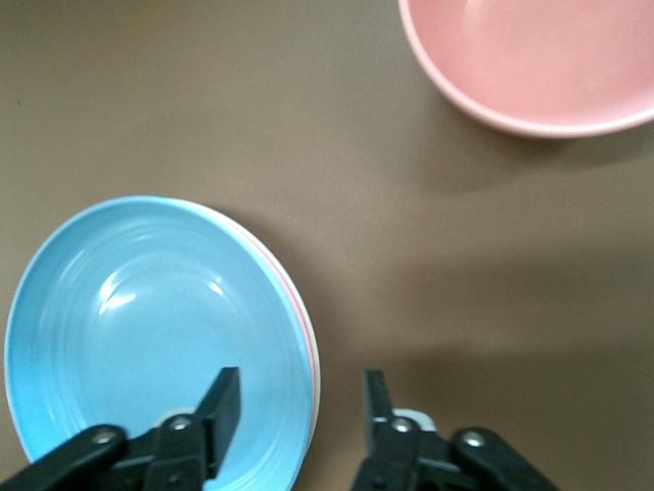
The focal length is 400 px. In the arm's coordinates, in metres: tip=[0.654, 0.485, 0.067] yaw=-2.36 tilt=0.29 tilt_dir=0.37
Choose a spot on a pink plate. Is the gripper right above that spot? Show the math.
Pink plate: pixel (304, 325)
Spot straight below the gripper: (341, 349)
Gap right in the image ~ -0.012 m
Gap up in the image ~ 0.019 m
Image right, in the arm's axes = (cos(yaw), sin(yaw)) = (cos(-2.36), sin(-2.36)) = (-0.710, -0.704)
Image up, in the arm's axes = (-sin(yaw), cos(yaw)) = (0.704, -0.710)
Move = gap right * image right + gap up * image up = -0.012 * (-0.710, -0.704) + 0.019 * (0.704, -0.710) = (0.022, -0.005) m
Goal = tip + move = (0.654, 0.485) + (0.022, -0.005) = (0.676, 0.480) m
Length of the move = sqrt(0.022**2 + (-0.005)**2) = 0.023 m
Lined up (within 0.02 m)? 0.023 >= 0.02, so no
